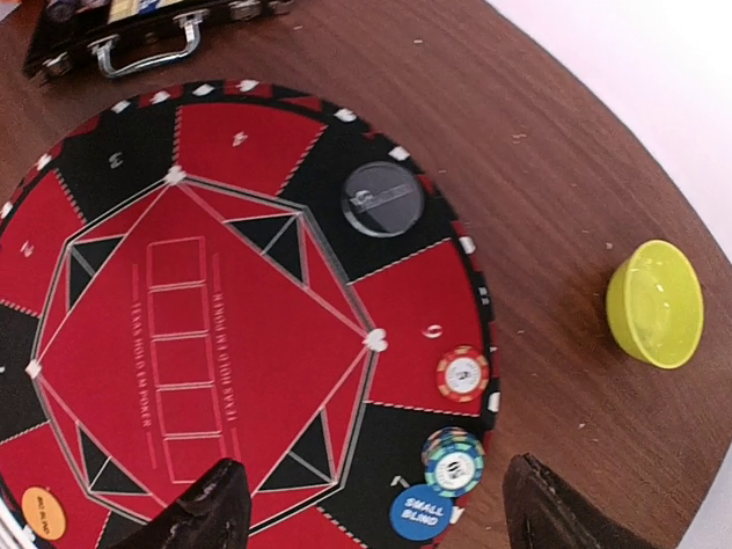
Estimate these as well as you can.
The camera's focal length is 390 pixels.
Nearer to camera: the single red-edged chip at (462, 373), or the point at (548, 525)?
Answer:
Should be the point at (548, 525).
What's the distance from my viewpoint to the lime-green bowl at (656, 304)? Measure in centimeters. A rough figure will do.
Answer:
Looks like 31 centimeters.
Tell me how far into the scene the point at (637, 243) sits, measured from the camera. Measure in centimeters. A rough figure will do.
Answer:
I'd estimate 34 centimeters.
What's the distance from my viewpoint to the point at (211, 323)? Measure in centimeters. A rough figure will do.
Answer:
The camera is 27 centimeters from the point at (211, 323).
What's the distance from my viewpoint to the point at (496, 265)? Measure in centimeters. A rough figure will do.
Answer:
Close to 31 centimeters.
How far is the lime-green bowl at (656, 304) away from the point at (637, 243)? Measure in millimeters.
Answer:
That's roughly 66 millimeters.
